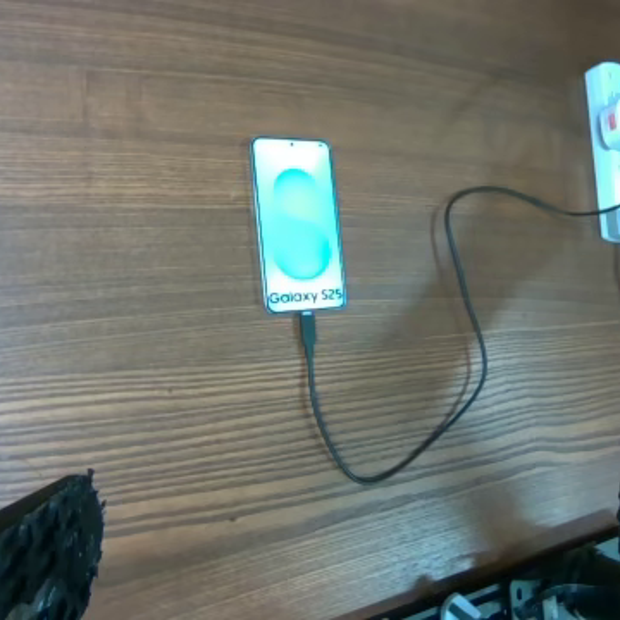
For alignment with the phone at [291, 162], the direction of travel is left.
